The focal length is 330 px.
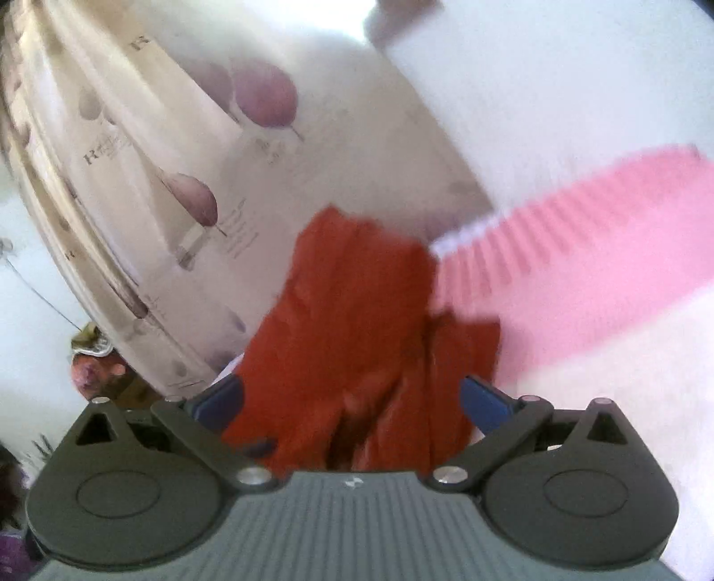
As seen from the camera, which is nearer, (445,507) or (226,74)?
(445,507)

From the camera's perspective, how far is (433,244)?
0.542m

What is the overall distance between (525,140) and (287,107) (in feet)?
1.175

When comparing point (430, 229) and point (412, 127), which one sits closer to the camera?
point (412, 127)

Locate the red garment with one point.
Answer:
(357, 339)

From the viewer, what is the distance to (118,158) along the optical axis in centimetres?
68.1

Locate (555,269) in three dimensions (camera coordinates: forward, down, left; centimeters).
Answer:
(29.2, -3.1, -20.3)

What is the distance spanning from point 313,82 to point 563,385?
1.618ft

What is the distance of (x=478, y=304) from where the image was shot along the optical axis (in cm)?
35.0

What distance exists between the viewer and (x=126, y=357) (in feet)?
3.639

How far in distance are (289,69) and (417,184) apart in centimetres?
27.1

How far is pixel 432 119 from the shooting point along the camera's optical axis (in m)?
0.426

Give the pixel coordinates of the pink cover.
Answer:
[602,242]

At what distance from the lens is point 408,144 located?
0.456 metres

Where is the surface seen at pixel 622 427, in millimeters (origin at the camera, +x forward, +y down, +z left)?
(63, 34, -72)

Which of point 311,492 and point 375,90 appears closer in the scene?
point 311,492

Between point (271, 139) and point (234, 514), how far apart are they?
0.541 metres

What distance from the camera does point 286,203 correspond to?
58.7 cm

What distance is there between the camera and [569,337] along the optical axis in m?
0.218
